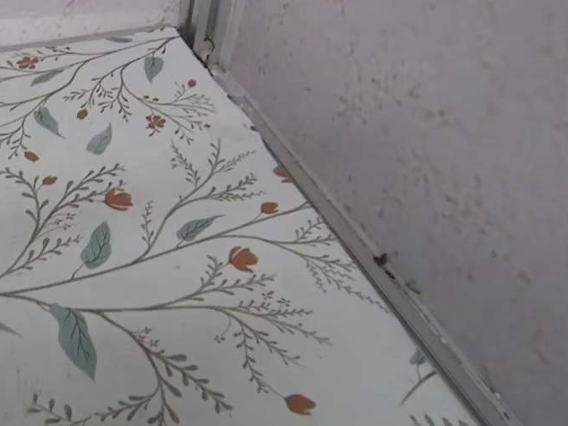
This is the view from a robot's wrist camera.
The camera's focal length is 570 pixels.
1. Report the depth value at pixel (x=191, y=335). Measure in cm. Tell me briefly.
Pixel (x=191, y=335) sits 28 centimetres from the camera.
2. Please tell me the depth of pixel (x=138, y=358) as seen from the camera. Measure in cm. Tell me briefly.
Pixel (x=138, y=358) sits 26 centimetres from the camera.
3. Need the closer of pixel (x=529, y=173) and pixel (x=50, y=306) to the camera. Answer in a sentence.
Checking pixel (x=529, y=173) against pixel (x=50, y=306), the one with less depth is pixel (x=50, y=306).
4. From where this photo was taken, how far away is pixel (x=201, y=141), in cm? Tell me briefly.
The photo places pixel (x=201, y=141) at a depth of 38 centimetres.
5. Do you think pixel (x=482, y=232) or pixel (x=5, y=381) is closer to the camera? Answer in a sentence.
Looking at pixel (x=482, y=232) and pixel (x=5, y=381), the camera sits closer to pixel (x=5, y=381).
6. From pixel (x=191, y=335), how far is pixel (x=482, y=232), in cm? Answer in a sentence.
In the real scene, pixel (x=191, y=335) and pixel (x=482, y=232) are separated by 16 centimetres, point to point.
